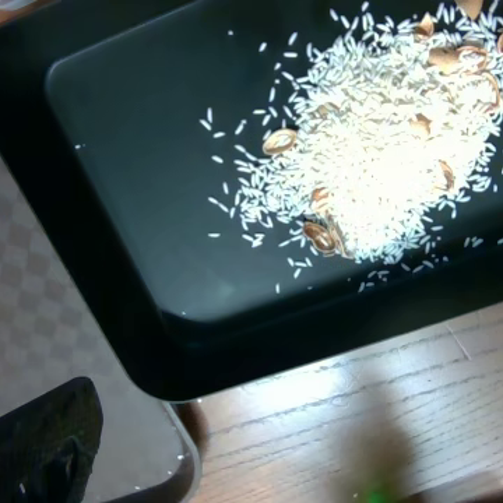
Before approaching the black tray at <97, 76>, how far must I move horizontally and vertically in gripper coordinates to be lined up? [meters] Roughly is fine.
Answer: 0.11 left, 0.06 up
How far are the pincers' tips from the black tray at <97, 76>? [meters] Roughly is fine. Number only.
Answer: 0.20
